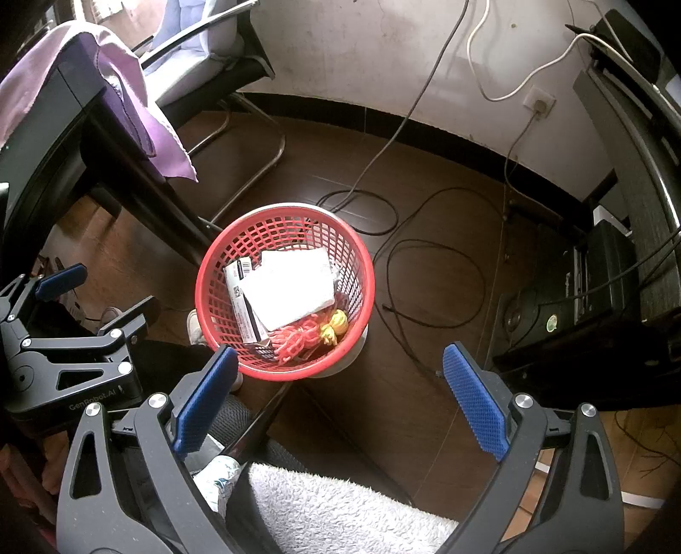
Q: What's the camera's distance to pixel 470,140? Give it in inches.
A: roughly 29.9 in
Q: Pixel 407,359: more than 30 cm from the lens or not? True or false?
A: true
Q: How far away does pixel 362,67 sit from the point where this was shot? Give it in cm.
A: roughly 67.5 cm
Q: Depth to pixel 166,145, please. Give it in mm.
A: roughly 251 mm
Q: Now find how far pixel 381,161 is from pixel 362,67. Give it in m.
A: roughly 0.360 m
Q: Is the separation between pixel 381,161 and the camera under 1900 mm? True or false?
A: true
